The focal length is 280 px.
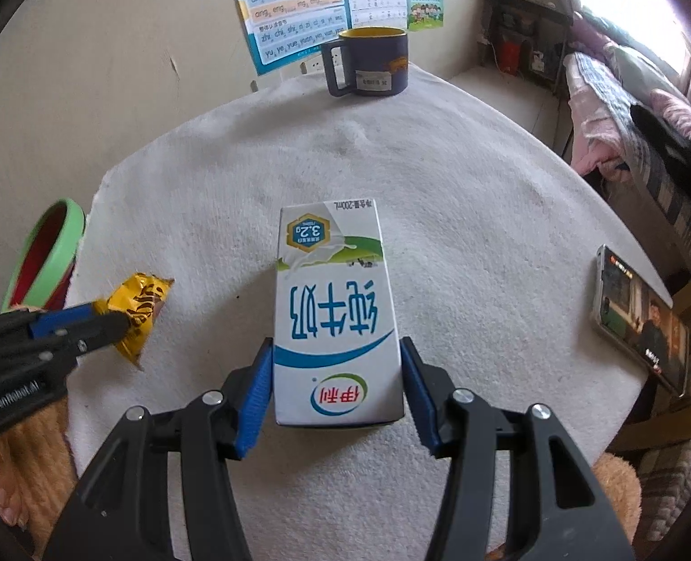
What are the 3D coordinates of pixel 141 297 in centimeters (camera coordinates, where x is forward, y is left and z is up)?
(14.6, 13.4, -1.2)

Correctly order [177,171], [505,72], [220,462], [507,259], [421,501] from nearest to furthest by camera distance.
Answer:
[220,462], [421,501], [507,259], [177,171], [505,72]

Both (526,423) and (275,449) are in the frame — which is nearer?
(526,423)

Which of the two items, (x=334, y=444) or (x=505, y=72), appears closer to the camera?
(x=334, y=444)

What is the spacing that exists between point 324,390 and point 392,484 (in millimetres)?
67

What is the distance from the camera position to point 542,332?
0.13 metres

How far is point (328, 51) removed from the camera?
0.23 m

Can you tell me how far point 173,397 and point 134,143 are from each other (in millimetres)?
559

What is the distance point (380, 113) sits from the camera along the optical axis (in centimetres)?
26.0

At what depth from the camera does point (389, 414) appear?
93mm

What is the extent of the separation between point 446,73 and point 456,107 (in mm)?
1479

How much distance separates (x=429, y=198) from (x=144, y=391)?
243 millimetres

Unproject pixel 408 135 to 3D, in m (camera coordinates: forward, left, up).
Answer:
(0.233, -0.061, 0.138)

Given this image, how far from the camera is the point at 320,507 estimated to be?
0.10 meters

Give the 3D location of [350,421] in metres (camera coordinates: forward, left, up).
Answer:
(0.093, -0.002, -0.052)

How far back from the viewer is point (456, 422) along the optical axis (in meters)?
0.07

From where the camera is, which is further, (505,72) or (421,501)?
(505,72)

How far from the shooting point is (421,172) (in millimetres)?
205

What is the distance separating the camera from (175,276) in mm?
178

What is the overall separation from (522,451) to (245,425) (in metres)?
0.09

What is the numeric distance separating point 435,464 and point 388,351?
0.07 m

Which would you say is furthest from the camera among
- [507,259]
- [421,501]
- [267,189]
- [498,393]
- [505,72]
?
[505,72]

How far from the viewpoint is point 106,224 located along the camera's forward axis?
0.23 meters
